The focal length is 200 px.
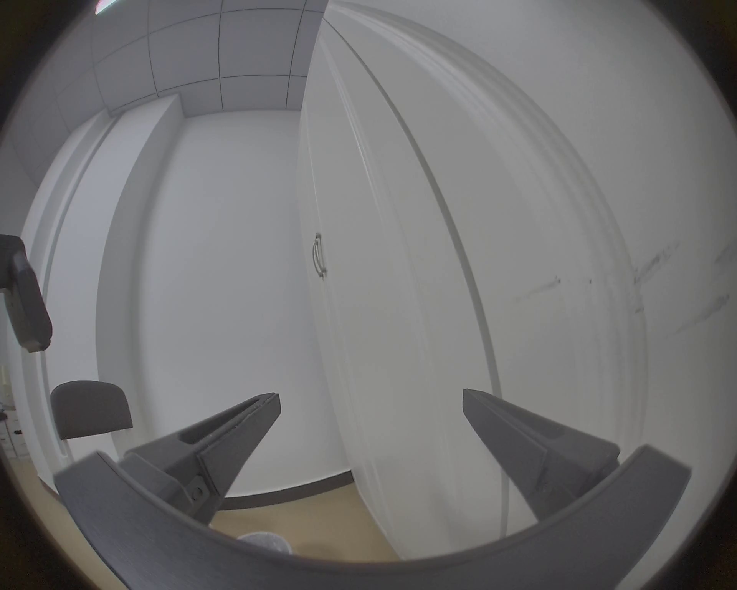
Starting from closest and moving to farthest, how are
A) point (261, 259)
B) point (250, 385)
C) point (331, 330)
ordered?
point (331, 330) → point (250, 385) → point (261, 259)

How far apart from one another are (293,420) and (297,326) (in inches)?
19.24

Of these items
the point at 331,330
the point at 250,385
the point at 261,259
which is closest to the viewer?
the point at 331,330

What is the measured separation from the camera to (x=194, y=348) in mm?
776

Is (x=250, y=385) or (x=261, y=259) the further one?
(x=261, y=259)

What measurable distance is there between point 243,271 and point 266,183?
63.3 cm

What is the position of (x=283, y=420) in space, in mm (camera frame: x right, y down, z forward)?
(-429, 619, 850)

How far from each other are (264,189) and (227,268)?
1.880ft

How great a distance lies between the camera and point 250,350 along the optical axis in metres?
0.884

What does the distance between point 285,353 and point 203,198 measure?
3.612 feet

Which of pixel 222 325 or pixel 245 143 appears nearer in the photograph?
pixel 222 325

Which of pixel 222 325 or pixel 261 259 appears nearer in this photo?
pixel 222 325

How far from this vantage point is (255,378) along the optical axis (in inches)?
33.87

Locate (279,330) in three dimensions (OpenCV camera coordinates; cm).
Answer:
(-46.3, 17.4, 96.3)

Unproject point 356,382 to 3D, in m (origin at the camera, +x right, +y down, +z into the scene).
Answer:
(-0.026, 0.176, 0.387)

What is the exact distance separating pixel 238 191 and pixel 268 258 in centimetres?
53.8

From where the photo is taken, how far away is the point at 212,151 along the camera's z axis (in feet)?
3.331

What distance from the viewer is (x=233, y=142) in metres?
1.090

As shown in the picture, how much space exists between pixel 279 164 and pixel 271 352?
4.138ft

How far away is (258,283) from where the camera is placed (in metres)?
0.975

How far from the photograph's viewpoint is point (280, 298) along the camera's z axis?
100.3 cm

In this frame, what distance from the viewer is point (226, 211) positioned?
0.985m

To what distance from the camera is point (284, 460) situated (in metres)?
0.791
